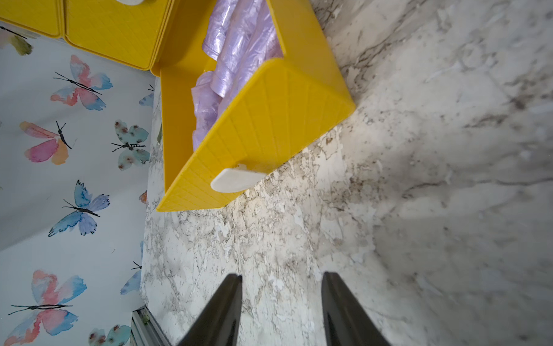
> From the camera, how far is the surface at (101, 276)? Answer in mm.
568 millimetres
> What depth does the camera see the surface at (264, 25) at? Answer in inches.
5.5 inches
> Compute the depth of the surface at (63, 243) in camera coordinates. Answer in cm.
53.0 centimetres
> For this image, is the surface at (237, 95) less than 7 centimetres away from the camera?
no
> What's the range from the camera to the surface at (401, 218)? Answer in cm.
10.1 centimetres
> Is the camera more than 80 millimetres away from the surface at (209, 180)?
yes
